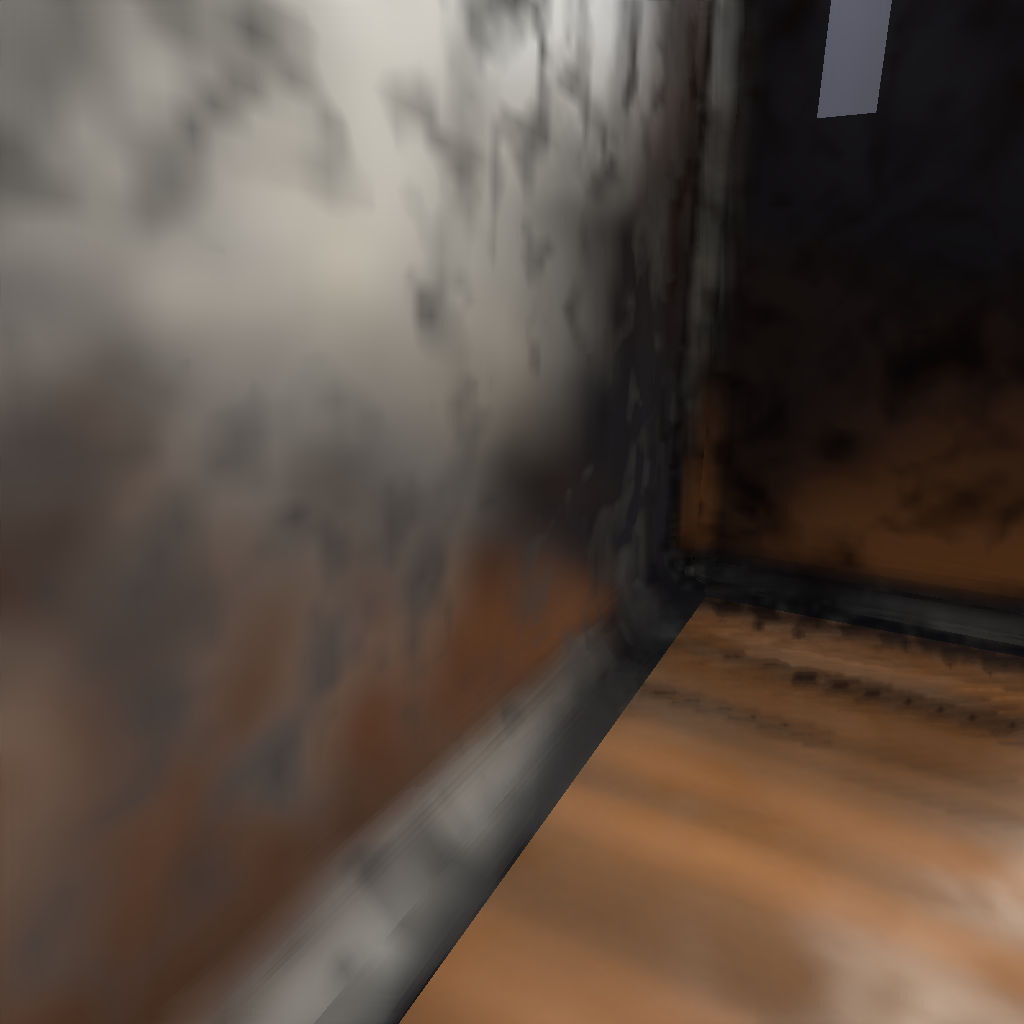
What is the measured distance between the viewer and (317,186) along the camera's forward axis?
0.123 m

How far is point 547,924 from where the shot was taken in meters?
0.164

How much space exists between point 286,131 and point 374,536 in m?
0.077

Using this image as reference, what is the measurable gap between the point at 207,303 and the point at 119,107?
26mm

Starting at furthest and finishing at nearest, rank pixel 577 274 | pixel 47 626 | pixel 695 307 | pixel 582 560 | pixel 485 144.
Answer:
pixel 695 307 → pixel 582 560 → pixel 577 274 → pixel 485 144 → pixel 47 626

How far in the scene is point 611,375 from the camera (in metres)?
0.269

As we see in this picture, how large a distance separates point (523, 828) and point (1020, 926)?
0.120m

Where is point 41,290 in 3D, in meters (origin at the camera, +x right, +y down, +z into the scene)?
(-0.057, -0.027, 0.086)

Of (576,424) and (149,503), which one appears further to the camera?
(576,424)

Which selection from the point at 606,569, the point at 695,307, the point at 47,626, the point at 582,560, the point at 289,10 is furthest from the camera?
the point at 695,307

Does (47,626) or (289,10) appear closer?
(47,626)

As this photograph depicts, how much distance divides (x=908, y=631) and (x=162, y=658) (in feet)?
1.071

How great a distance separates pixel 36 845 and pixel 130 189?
0.290 ft

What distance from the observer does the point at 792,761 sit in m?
0.229

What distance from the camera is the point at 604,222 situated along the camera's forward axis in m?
0.242

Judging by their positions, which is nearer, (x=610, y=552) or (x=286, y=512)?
(x=286, y=512)

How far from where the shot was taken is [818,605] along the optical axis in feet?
1.160

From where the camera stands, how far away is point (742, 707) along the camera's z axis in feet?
0.856

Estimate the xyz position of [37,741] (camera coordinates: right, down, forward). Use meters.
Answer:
(-0.062, 0.030, 0.093)

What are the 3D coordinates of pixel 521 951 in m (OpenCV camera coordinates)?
(0.002, 0.097, 0.156)

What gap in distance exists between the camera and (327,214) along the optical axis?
0.127 meters

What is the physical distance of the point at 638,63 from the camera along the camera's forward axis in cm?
24.9

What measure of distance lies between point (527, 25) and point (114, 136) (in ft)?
0.416
